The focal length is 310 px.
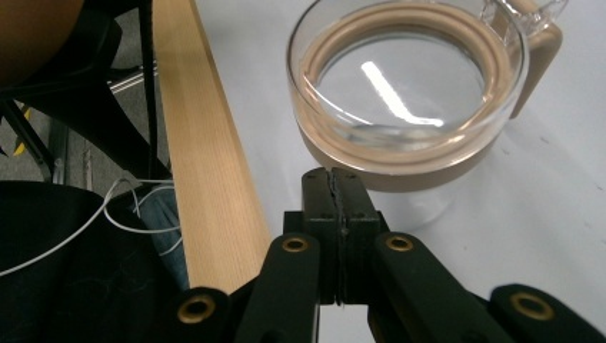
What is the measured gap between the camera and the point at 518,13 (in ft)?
0.36

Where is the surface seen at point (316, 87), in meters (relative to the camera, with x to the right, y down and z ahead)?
(0.006, -0.033, 0.120)

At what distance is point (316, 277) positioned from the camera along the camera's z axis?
6.2 centimetres

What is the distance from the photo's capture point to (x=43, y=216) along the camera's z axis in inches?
10.04

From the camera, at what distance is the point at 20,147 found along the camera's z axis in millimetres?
1108

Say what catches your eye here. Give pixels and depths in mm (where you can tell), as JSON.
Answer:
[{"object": "jar", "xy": [406, 79]}, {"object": "wooden strip", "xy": [203, 177], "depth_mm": 234}]

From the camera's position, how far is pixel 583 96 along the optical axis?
185 mm

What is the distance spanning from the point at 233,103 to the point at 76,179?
1056 mm

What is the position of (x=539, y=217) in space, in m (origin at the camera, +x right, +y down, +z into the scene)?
(0.128, 0.024, 0.165)

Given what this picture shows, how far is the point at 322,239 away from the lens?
0.258ft

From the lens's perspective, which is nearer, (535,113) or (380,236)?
(380,236)

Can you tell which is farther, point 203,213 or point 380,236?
point 203,213

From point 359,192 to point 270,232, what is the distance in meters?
0.12

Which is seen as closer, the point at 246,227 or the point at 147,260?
the point at 246,227

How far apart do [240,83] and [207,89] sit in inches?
1.46

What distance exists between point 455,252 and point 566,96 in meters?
0.12

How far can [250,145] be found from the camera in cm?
22.5

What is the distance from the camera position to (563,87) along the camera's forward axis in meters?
0.19
